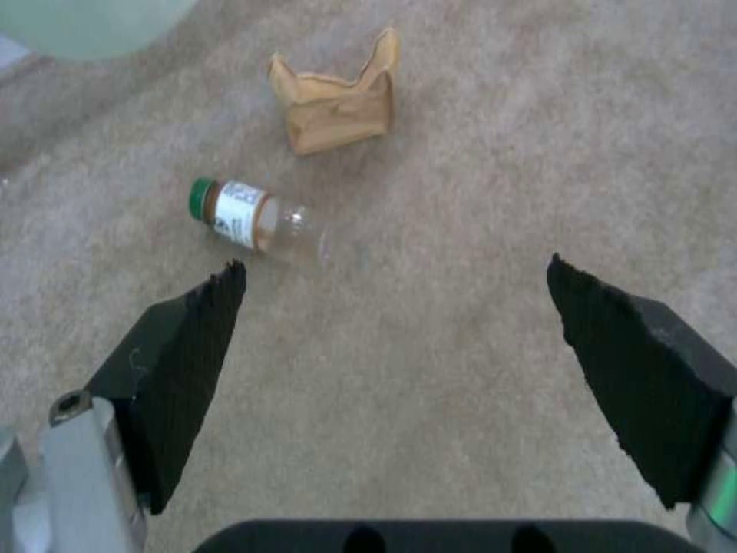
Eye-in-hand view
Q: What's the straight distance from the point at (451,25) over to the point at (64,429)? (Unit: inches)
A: approx 25.5 in
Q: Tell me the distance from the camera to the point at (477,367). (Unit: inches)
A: 15.8 in or so.
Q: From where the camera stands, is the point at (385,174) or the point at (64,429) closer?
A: The point at (64,429), it seems.
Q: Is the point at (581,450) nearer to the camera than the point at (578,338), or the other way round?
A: The point at (578,338).
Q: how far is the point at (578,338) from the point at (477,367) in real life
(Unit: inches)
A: Roughly 11.8 in.
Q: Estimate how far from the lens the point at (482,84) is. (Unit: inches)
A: Depth: 21.7 in.
